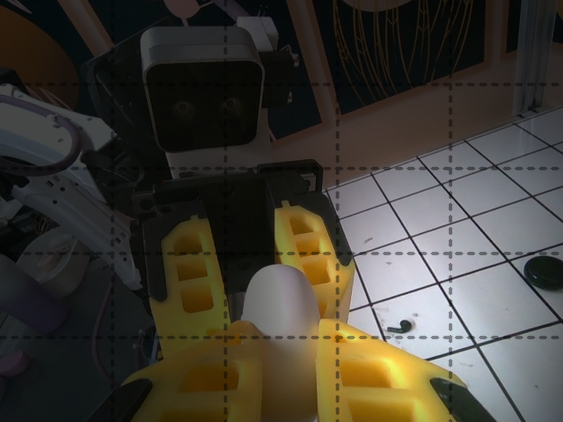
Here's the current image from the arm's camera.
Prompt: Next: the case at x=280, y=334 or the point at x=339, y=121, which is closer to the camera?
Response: case at x=280, y=334

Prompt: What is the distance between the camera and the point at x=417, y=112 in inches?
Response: 30

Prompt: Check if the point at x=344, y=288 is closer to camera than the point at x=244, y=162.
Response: yes

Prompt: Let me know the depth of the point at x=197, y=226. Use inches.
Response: 5

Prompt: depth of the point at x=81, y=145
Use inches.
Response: 12

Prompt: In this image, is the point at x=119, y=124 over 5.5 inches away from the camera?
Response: yes

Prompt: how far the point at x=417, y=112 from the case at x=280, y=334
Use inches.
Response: 30

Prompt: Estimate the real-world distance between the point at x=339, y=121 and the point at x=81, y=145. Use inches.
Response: 22

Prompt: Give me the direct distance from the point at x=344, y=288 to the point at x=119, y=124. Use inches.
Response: 7

